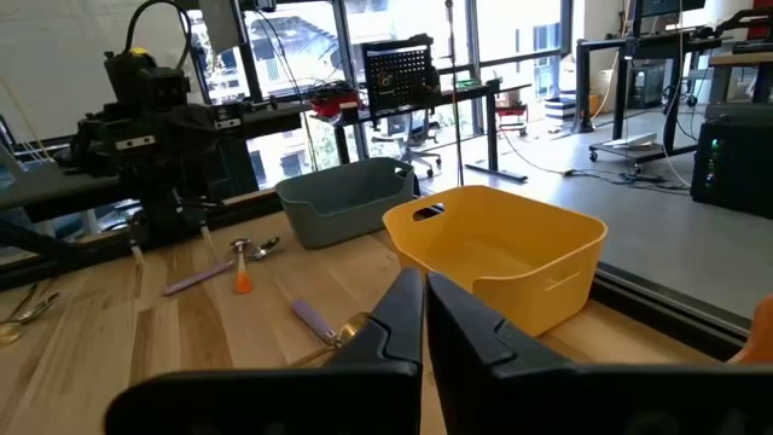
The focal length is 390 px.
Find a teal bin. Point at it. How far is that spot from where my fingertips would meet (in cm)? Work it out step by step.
Where the fingertips would meet: at (432, 284), depth ≈ 10.9 cm
Teal bin: at (339, 198), depth ≈ 68.7 cm
Forward = object depth - fingertip depth = 68.7 - 10.9 = 57.8 cm
Right of the fingertips ≈ -10.6 cm
Down from the fingertips ≈ -5.2 cm
Straight-line distance = √(forward² + right² + down²) = √(57.8² + (-10.6)² + (-5.2)²) = 59.0 cm
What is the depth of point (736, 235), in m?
2.046
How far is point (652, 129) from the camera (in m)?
3.496
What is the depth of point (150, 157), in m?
0.508
